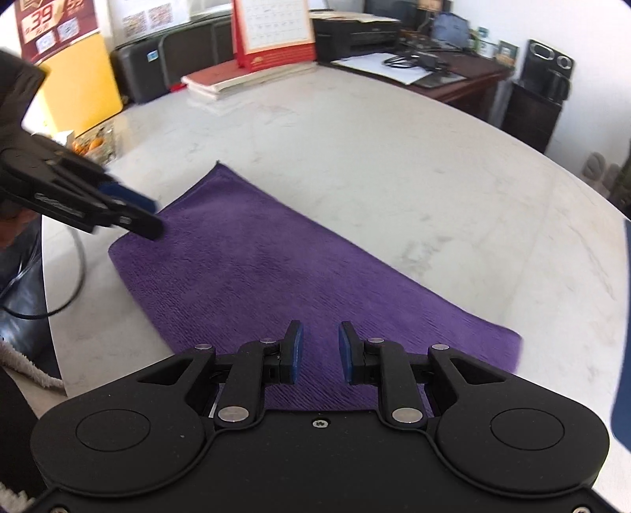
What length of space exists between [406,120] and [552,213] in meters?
0.26

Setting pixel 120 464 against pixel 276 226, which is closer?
pixel 120 464

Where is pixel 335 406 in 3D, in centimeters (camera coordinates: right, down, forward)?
(0.9, 8.6, 16.2)

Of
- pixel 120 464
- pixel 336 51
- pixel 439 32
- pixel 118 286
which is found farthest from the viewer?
pixel 439 32

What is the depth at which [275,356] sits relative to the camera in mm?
102

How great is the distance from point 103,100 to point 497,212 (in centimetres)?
81.7

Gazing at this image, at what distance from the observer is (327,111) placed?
43.5 cm

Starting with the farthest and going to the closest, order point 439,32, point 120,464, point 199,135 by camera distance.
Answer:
1. point 439,32
2. point 199,135
3. point 120,464

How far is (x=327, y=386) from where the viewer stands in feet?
0.56

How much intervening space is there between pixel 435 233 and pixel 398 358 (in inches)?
8.09

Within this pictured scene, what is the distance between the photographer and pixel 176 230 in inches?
10.25

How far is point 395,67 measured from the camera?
2.280ft

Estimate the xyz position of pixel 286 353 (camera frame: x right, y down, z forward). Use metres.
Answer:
(-0.012, 0.032, 0.099)

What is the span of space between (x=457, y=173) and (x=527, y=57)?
5.424ft

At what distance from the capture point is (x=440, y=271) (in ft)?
0.77

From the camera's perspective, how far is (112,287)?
22.6cm

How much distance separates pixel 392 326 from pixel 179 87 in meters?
0.73

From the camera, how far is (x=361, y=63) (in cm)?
70.2

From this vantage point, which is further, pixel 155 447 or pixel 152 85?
pixel 152 85

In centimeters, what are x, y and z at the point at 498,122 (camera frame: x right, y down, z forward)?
(106.1, -83.3, 138.7)

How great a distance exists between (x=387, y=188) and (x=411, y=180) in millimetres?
35

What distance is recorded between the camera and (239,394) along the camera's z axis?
0.06m

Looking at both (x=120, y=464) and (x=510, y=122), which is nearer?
(x=120, y=464)
